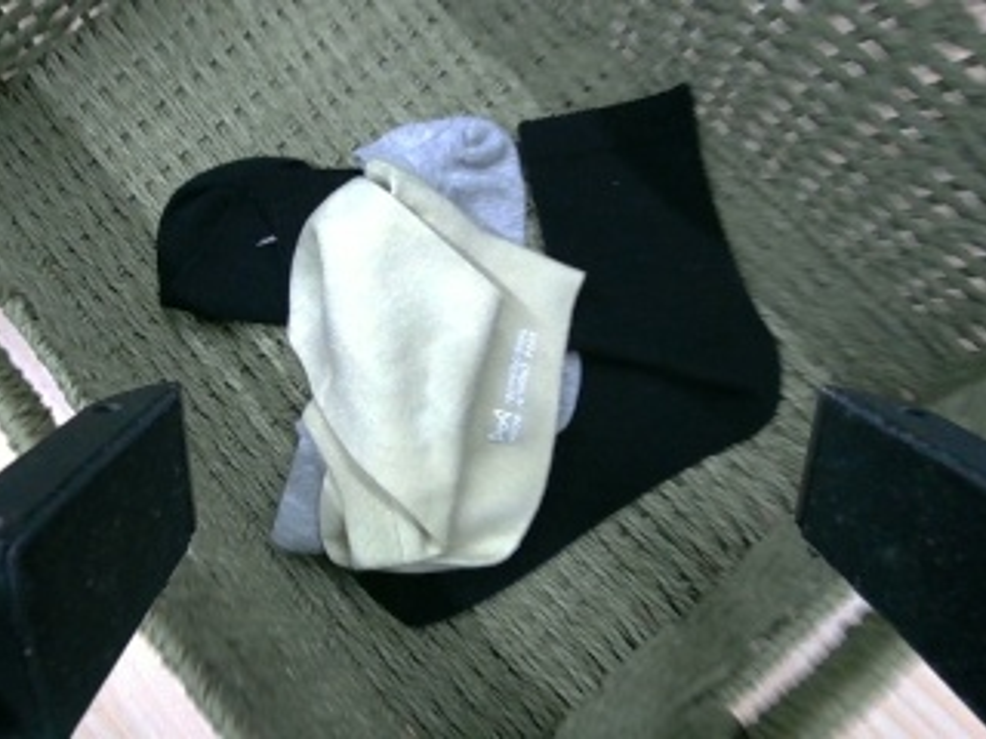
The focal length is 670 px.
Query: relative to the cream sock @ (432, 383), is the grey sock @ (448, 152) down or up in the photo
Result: Up
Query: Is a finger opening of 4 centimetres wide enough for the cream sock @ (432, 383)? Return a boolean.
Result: False
